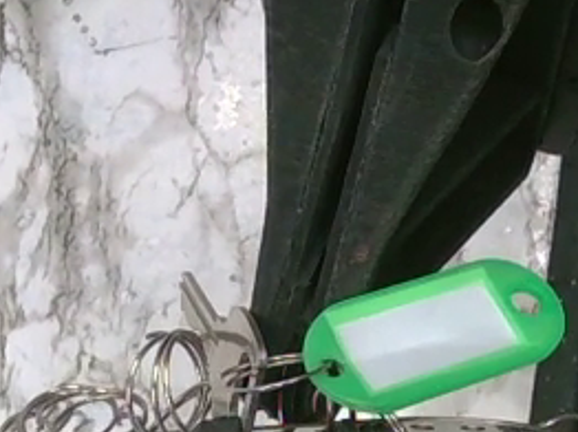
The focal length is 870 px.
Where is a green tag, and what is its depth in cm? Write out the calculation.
Pixel: (435, 333)
Opposite edges: (309, 378), (557, 292)
Span in the image = √((557 - 309)² + (378 - 292)²) = 262 px
Actual span ≈ 4.4 cm
Distance = focal length × actual span / span in the image = 870 × 4.4 / 262 = 14.6 cm
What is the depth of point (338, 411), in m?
0.16
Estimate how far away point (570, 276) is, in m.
0.45
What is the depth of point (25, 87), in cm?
46.2
